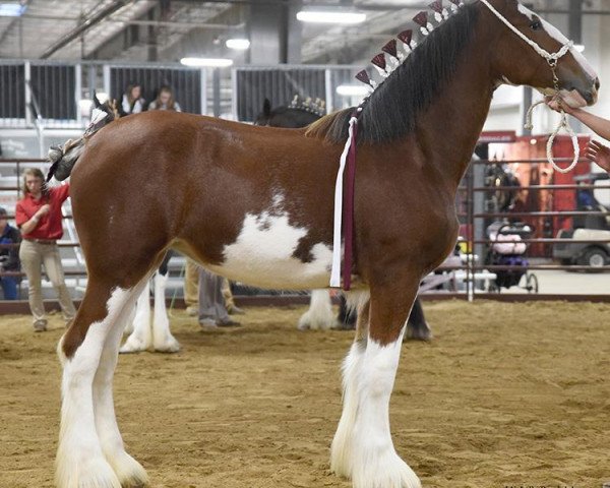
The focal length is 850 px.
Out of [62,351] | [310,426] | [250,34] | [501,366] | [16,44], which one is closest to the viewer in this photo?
[62,351]

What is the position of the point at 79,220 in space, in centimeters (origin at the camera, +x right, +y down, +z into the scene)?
(-98, -10, 369)

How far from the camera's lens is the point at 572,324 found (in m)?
9.15

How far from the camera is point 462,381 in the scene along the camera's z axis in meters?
6.16

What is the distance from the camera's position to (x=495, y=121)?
2655 centimetres

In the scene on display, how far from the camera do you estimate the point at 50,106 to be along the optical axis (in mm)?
14344

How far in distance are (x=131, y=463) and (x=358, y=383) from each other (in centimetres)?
106

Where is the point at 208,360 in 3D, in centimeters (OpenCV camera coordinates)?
(-81, 99, 718)

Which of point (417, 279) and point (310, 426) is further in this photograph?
point (310, 426)

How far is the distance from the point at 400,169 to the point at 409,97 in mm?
376

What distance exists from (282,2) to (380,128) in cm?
1761

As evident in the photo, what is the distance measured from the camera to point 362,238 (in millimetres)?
3668

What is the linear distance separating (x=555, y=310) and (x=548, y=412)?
5.43 metres

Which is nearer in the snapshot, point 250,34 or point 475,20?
point 475,20

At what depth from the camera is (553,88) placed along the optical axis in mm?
3873

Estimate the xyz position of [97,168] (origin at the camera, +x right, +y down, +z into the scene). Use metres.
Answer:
(-0.90, -0.33, 3.67)

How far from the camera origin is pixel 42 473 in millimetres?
3859

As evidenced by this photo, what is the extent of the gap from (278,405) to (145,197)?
2196 millimetres

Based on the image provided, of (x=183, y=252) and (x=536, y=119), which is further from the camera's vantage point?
(x=536, y=119)

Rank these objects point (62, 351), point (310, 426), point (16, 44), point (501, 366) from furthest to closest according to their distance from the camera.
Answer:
point (16, 44)
point (501, 366)
point (310, 426)
point (62, 351)

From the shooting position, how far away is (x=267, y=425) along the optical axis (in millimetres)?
4805

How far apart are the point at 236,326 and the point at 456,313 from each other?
2696 millimetres

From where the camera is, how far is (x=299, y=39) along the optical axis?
67.3 feet
